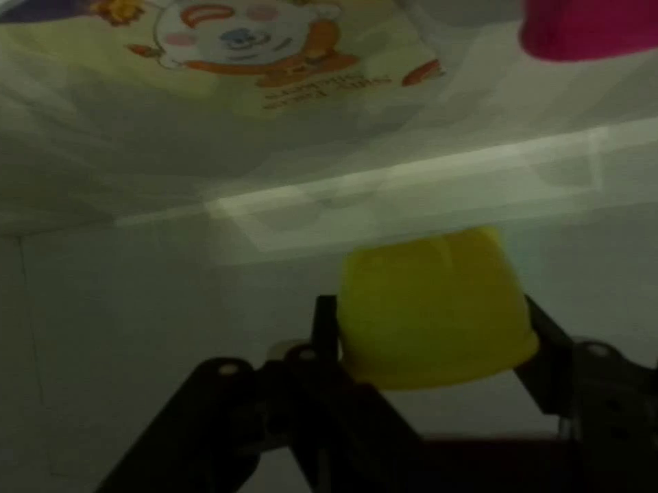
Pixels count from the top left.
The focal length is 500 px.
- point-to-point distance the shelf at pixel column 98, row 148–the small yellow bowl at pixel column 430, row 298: 9.6 inches.
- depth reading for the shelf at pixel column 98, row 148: 11.8 inches.
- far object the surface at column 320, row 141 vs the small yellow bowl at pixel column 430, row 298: The surface at column 320, row 141.
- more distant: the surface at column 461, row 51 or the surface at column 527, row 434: The surface at column 527, row 434.
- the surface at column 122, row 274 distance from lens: 26.3 inches.
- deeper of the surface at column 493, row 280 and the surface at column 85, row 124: The surface at column 85, row 124.
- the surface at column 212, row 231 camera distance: 23.7 inches.
